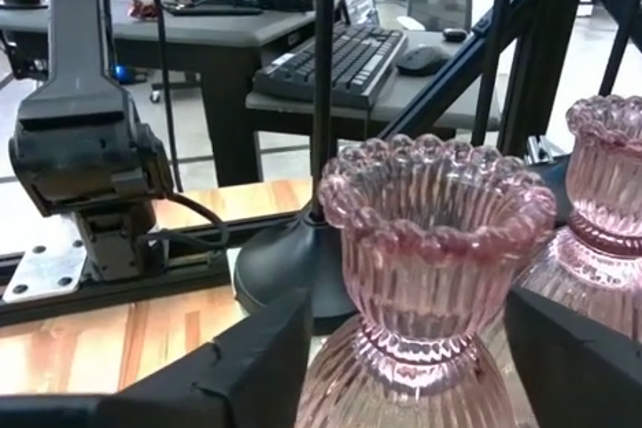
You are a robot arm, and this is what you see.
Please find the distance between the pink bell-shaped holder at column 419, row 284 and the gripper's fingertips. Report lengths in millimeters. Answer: about 40 millimeters
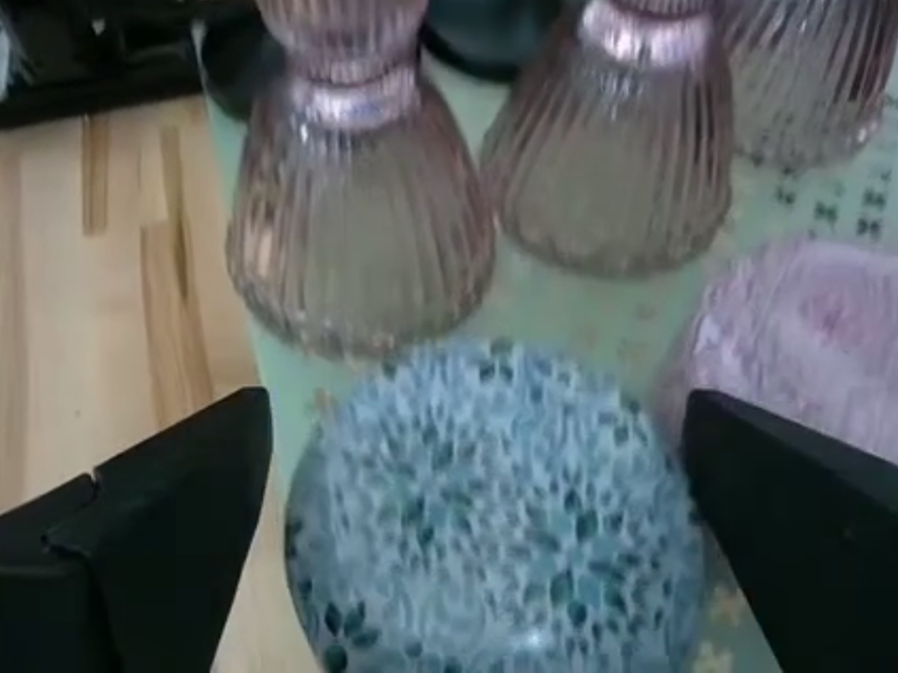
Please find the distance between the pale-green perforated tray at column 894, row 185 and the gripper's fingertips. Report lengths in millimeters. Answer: about 157 millimeters
